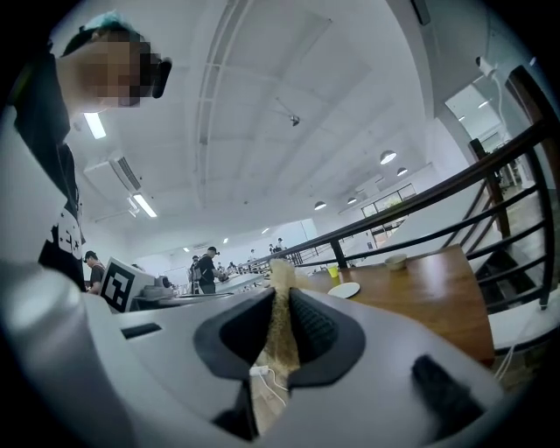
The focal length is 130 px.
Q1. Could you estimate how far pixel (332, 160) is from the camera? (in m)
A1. It's roughly 4.414 m from the lens.

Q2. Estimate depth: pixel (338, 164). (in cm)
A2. Pixel (338, 164) sits about 452.7 cm away.

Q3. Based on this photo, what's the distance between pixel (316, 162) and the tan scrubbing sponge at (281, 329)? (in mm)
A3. That's roughly 5028 mm.

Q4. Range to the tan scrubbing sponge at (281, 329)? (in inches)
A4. Maybe 3.7 in.

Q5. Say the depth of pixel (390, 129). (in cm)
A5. Looks like 286.3 cm.

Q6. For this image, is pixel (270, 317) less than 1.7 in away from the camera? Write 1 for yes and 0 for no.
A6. 0

